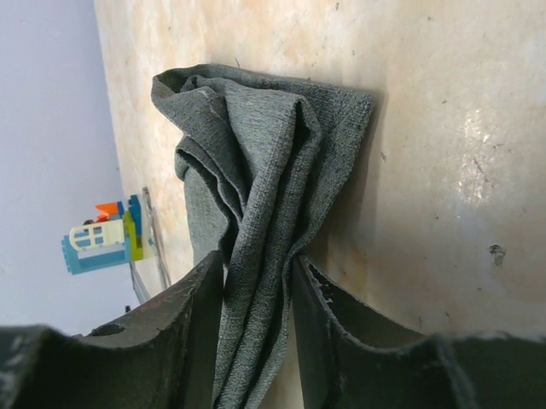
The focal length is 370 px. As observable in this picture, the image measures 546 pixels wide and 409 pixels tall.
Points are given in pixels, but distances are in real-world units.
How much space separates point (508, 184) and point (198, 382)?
9.1 cm

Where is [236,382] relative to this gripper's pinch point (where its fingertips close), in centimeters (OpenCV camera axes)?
(-1.0, 5.6, 1.1)

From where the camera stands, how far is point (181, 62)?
282 millimetres

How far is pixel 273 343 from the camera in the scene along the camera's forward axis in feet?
0.520

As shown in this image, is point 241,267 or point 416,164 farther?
point 241,267

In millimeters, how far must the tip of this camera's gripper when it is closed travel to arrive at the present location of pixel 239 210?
27

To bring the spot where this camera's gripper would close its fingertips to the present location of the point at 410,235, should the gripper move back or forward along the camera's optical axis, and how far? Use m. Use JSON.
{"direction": "back", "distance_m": 0.033}

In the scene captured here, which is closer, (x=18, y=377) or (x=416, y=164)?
(x=18, y=377)

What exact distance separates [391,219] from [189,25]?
0.205 metres

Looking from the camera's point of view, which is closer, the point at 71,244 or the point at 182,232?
the point at 182,232

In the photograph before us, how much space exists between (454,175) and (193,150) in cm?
11.6

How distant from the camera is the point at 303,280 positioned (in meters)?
0.117

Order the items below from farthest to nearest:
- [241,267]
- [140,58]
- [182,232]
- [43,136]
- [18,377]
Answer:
1. [43,136]
2. [140,58]
3. [182,232]
4. [241,267]
5. [18,377]

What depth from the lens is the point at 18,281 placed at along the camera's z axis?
0.727 metres

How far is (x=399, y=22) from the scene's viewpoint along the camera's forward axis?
0.105 metres

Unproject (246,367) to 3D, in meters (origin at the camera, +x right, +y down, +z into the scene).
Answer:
(-0.011, 0.069, 0.156)

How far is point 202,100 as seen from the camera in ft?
0.569

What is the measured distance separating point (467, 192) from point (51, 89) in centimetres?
77.9

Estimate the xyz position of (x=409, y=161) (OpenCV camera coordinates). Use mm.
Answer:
(41, -13, 111)

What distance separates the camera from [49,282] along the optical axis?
75.6 cm

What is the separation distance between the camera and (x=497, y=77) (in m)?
0.085

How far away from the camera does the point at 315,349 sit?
0.307 ft

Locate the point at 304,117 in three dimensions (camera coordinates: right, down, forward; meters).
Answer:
(0.011, -0.031, 0.131)

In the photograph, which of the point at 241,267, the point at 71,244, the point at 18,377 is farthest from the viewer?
the point at 71,244

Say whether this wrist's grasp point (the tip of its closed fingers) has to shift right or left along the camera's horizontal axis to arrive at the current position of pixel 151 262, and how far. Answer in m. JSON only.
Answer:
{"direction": "left", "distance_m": 0.184}

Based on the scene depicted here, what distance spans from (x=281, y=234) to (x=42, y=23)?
0.745 metres

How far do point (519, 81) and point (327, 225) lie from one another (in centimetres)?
8.7
